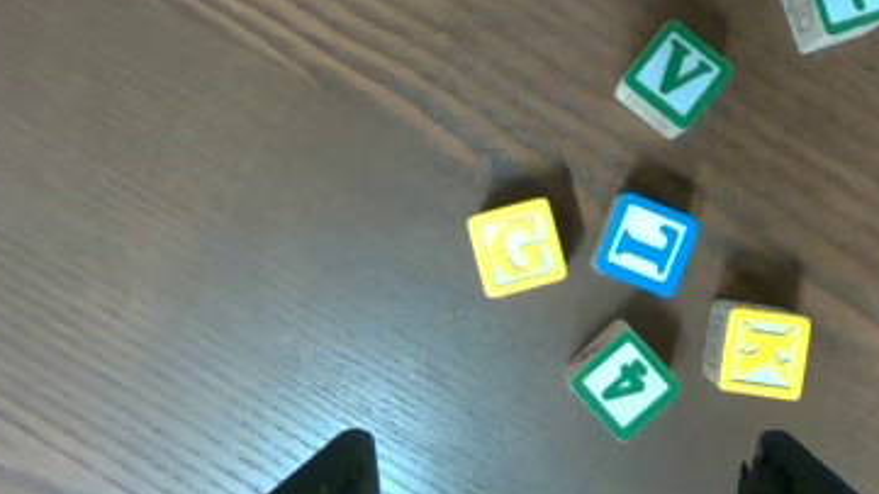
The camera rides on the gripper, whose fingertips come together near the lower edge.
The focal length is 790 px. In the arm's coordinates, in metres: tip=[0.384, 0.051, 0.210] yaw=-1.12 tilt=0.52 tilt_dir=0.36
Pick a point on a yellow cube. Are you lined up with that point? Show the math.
Yellow cube: at (514, 242)
Going straight down, the gripper lands at: (525, 315)
Gap right in the picture ≈ -0.004 m
Gap up in the picture ≈ 0.029 m
Picture right, in the arm's axes = (cos(yaw), sin(yaw)) = (cos(-1.12), sin(-1.12)) = (0.436, -0.900)
Picture up, in the arm's axes = (-sin(yaw), cos(yaw)) = (0.900, 0.436)
Move = gap right * picture right + gap up * picture up = -0.004 * (0.436, -0.900) + 0.029 * (0.900, 0.436) = (0.024, 0.016) m
New position = tip + move = (0.384, 0.051) + (0.024, 0.016) = (0.408, 0.067) m
Length of the move = sqrt(0.024^2 + 0.016^2) = 0.029 m
Lined up (within 0.02 m)? 0.029 >= 0.02, so no
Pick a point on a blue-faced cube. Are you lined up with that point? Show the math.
Blue-faced cube: at (651, 234)
Going straight down, the gripper lands at: (525, 315)
Gap right in the picture ≈ 0.045 m
Gap up in the picture ≈ 0.031 m
Picture right, in the arm's axes = (cos(yaw), sin(yaw)) = (cos(-1.12), sin(-1.12)) = (0.436, -0.900)
Picture up, in the arm's axes = (-sin(yaw), cos(yaw)) = (0.900, 0.436)
Move = gap right * picture right + gap up * picture up = 0.045 * (0.436, -0.900) + 0.031 * (0.900, 0.436) = (0.048, -0.027) m
New position = tip + move = (0.384, 0.051) + (0.048, -0.027) = (0.432, 0.024) m
Length of the move = sqrt(0.048^2 + (-0.027)^2) = 0.055 m
Lined up (within 0.02 m)? 0.055 >= 0.02, so no
